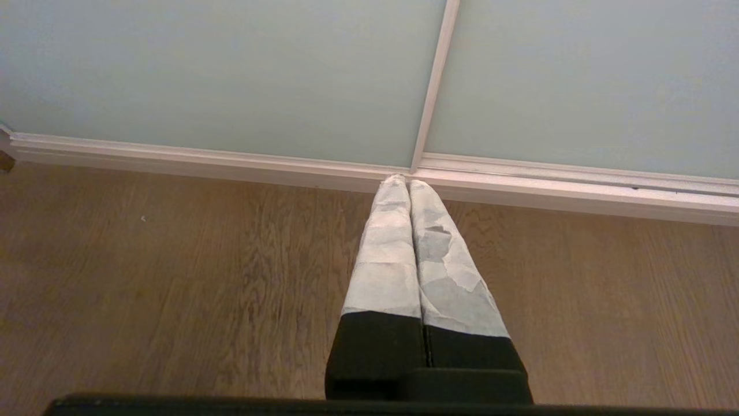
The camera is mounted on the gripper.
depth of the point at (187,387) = 59.7 centimeters
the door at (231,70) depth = 53.5 centimeters
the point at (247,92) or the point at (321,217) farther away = the point at (321,217)
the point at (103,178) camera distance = 77.7 centimeters
